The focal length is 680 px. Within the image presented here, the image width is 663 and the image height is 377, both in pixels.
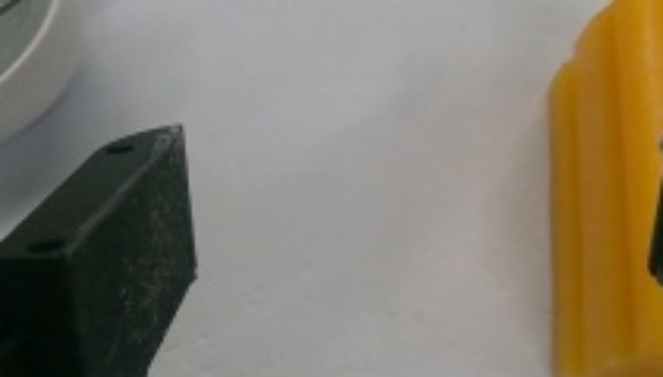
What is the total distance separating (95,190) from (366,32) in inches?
6.84

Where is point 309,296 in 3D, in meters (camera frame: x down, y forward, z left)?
(0.033, 0.209, 0.006)

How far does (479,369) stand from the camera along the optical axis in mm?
202

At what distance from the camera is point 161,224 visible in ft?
0.328

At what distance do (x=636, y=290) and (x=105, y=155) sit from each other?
119mm

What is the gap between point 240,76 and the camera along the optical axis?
239 mm

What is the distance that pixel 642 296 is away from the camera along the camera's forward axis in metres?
0.151

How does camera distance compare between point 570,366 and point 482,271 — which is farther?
point 482,271

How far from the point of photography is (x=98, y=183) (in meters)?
0.090

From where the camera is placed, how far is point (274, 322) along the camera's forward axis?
206mm

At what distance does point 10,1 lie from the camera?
0.666 feet

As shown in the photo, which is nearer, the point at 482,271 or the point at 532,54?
the point at 482,271

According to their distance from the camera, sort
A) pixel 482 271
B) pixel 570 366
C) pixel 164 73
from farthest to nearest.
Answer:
1. pixel 164 73
2. pixel 482 271
3. pixel 570 366

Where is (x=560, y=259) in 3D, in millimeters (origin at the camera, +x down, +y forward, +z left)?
(22, 208, -72)

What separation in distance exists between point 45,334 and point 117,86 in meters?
0.174

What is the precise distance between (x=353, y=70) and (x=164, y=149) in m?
0.147

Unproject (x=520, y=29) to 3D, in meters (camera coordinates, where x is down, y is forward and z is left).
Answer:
(-0.059, 0.249, -0.070)

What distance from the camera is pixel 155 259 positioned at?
3.82 inches

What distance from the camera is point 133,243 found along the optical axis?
0.090 m

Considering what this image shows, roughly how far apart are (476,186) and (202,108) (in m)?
0.096

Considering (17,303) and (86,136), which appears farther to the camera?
(86,136)

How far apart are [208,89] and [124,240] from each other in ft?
0.512

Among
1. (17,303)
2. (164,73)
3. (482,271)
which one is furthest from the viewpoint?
(164,73)
